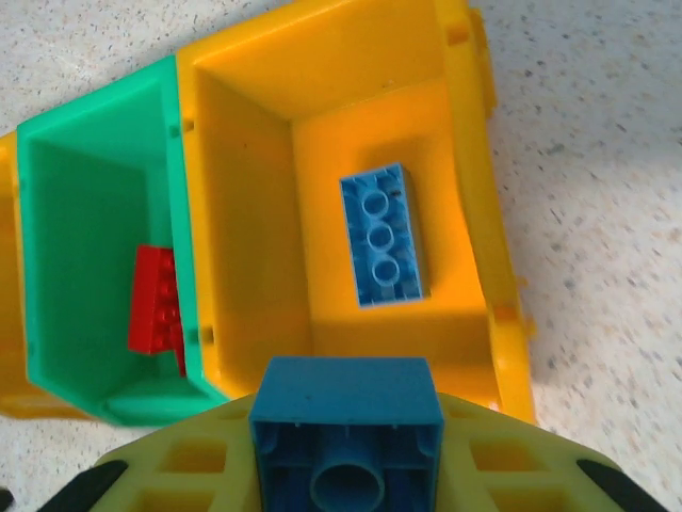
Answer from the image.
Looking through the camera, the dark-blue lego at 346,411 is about 6.7 cm away.
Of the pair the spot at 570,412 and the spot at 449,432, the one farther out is the spot at 570,412.
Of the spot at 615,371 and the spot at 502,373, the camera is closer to the spot at 502,373.
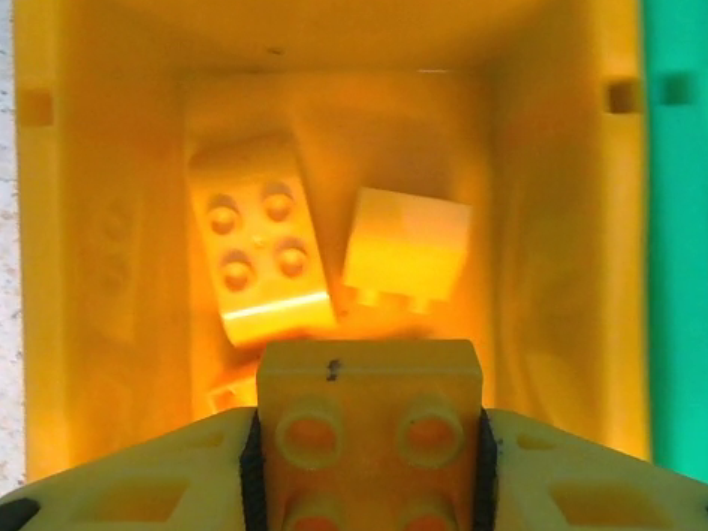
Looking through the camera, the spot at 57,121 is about 10.7 cm away.
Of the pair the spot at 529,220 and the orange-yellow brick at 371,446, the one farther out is the spot at 529,220.
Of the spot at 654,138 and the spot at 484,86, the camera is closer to the spot at 654,138.
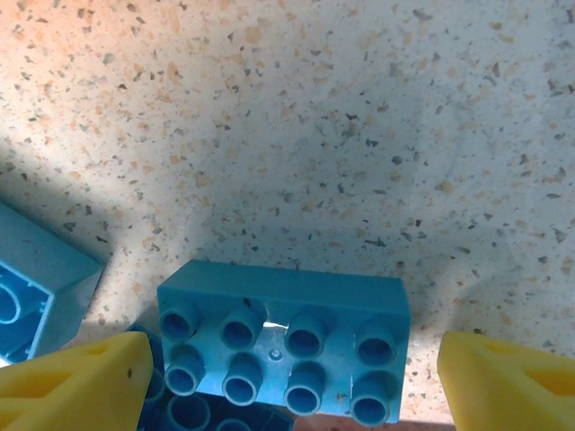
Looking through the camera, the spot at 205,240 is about 10.6 cm away.
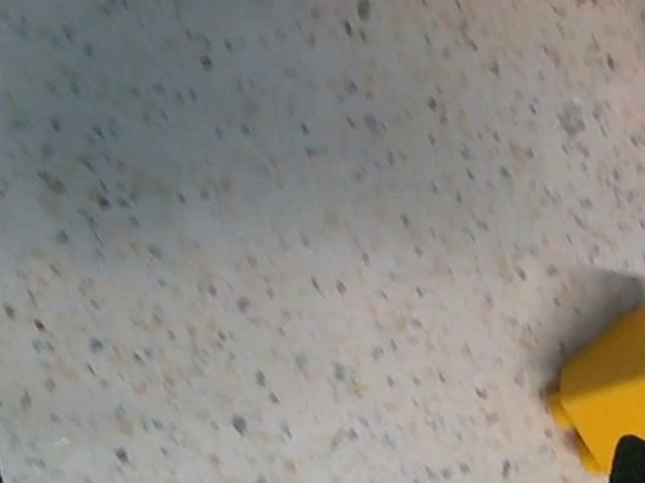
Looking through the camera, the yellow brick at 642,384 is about 17.0 cm away.
